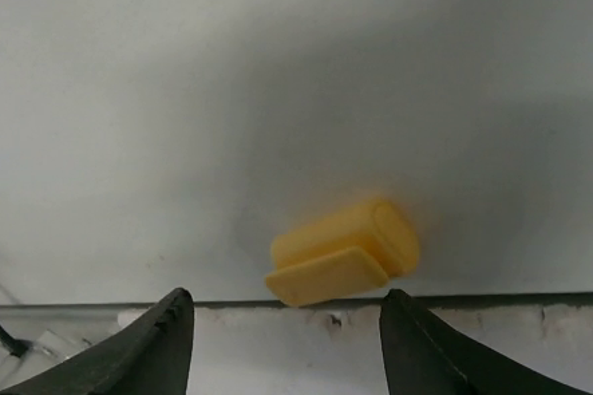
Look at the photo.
(1) Work out how far the yellow cap is from the camera's viewpoint.
A: 22.2 cm
B: 36.2 cm
C: 13.6 cm
Solution: C
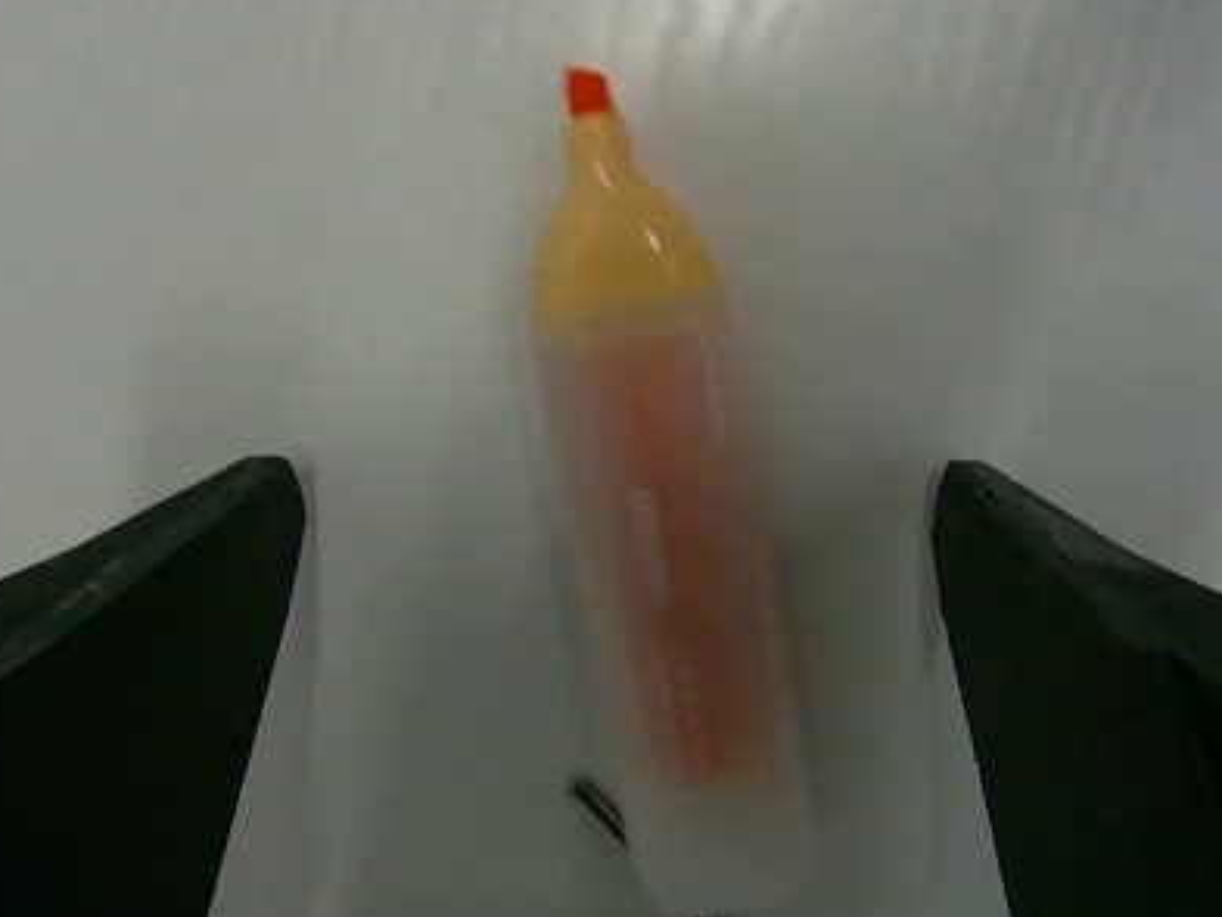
(2) Work out how far the orange highlighter is from the camera's viewpoint.
A: 42.7 cm
B: 24.9 cm
C: 14.5 cm
Solution: C
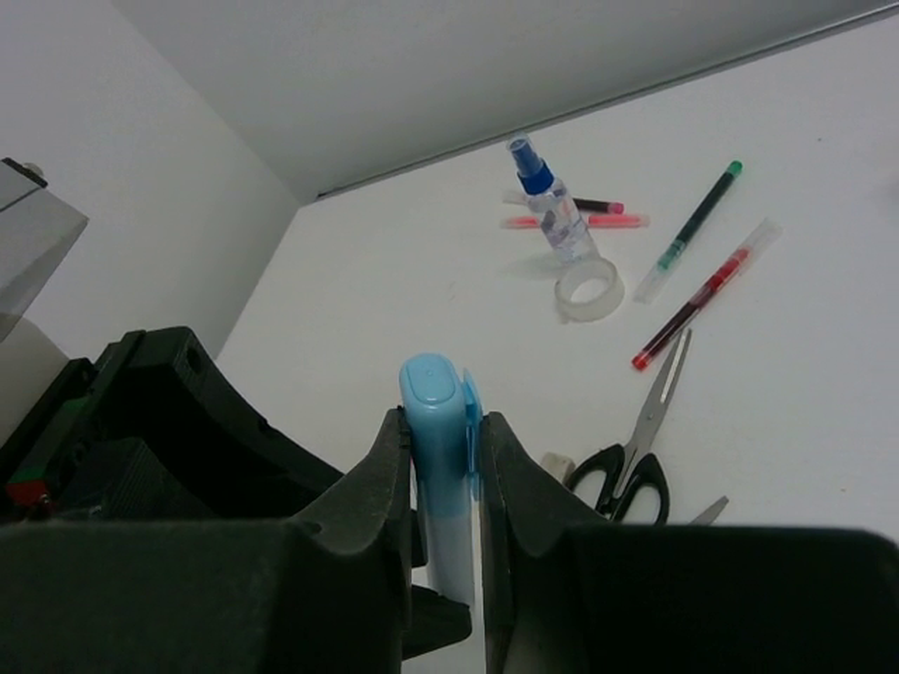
(3) Work out how far the blue cap at column 535, row 176 is from the camera's viewpoint.
A: 65.4 cm
B: 23.1 cm
C: 110.1 cm
D: 38.9 cm
Solution: D
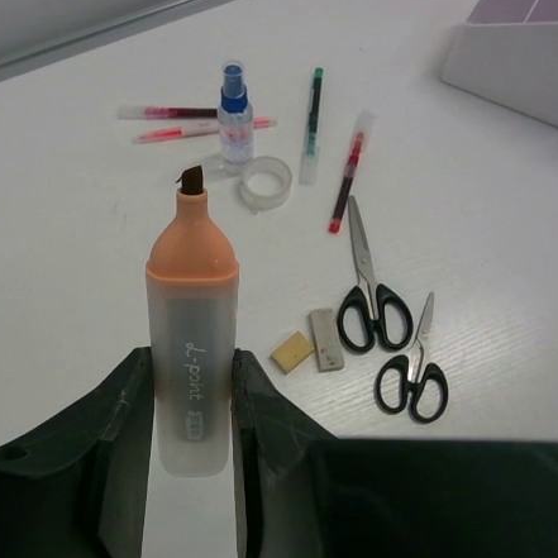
(4) Work out how far the blue cap is from the camera's viewpoint.
A: 11.9 cm
B: 17.8 cm
C: 40.1 cm
D: 26.7 cm
Solution: C
